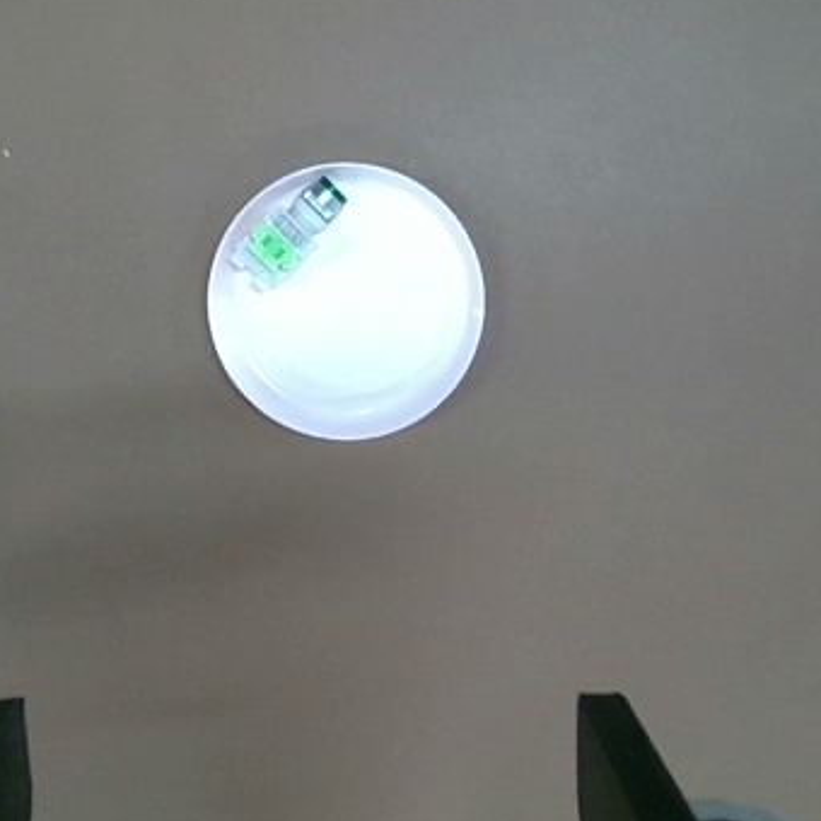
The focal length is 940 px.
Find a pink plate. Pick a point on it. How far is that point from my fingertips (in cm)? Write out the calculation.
Where the fingertips would meet: at (303, 713), depth: about 16.4 cm
Pink plate: at (385, 360), depth: about 64.3 cm
Ahead = object depth - fingertip depth = 64.3 - 16.4 = 47.9 cm
Right of the fingertips: about 2.4 cm
Down from the fingertips: about -6.8 cm
Straight-line distance = sqrt(ahead^2 + right^2 + down^2) = sqrt(47.9^2 + 2.4^2 + (-6.8)^2) = 48.4 cm
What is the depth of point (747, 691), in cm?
67.4
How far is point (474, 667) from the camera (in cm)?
67.4
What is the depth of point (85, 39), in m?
0.620
